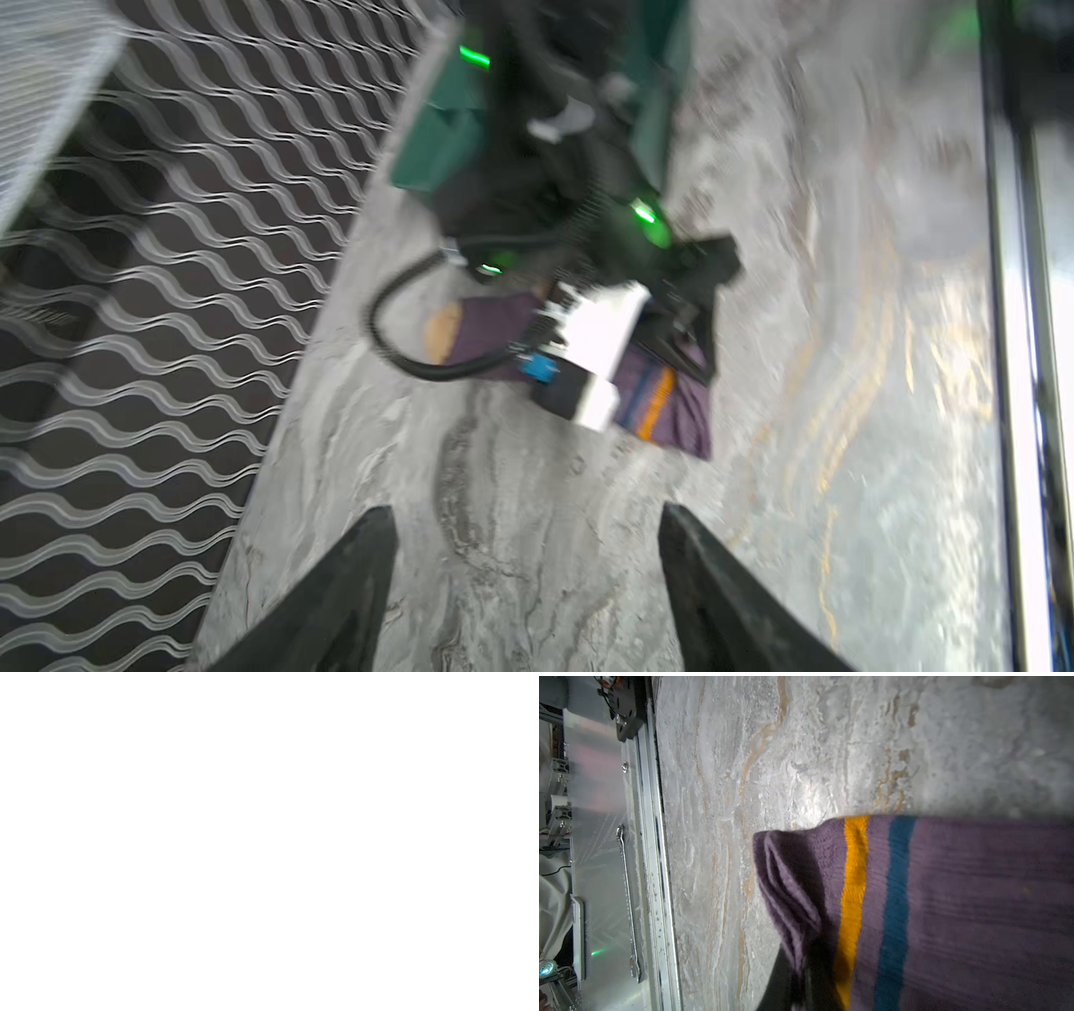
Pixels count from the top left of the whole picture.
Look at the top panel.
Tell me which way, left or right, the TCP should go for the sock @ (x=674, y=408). Right
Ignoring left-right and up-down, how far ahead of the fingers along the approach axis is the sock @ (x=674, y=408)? 175 millimetres
